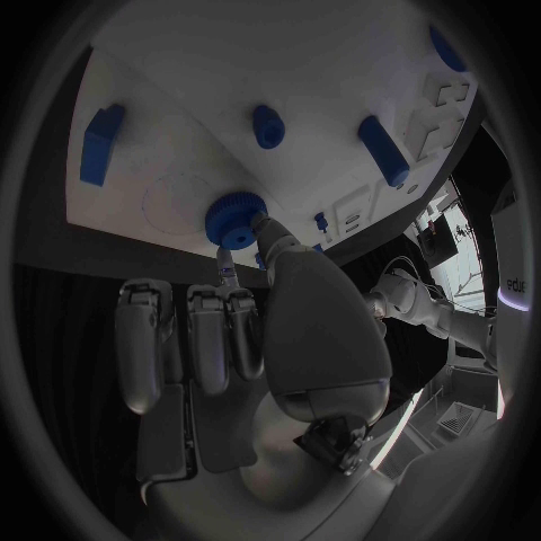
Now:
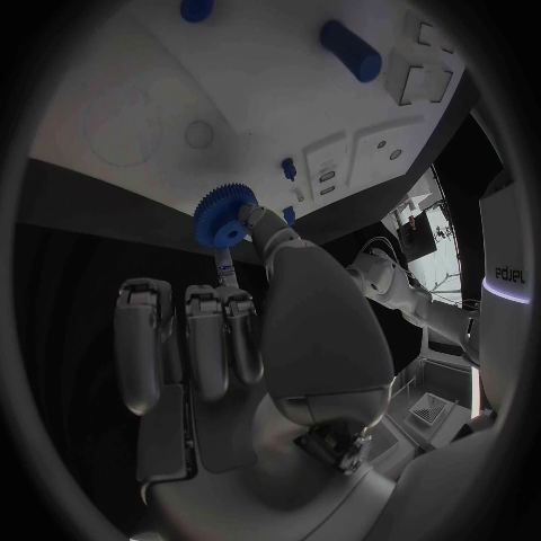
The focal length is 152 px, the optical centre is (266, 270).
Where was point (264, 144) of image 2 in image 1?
[301, 207]
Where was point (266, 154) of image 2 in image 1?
[302, 213]
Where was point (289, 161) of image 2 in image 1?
[321, 215]
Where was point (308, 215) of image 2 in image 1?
[334, 247]
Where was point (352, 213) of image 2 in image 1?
[373, 236]
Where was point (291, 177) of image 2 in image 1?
[323, 229]
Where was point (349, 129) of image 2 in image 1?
[373, 181]
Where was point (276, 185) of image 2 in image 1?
[308, 231]
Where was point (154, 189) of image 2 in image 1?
[204, 247]
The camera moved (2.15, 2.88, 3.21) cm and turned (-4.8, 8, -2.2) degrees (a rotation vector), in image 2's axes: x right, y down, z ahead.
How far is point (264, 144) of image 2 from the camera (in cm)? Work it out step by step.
Match in image 1: (301, 207)
Lens distortion: too large to triangulate
Depth ≈ 12.8 cm
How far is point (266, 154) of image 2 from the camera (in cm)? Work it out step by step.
Match in image 1: (302, 213)
Lens distortion: too large to triangulate
Depth ≈ 14.1 cm
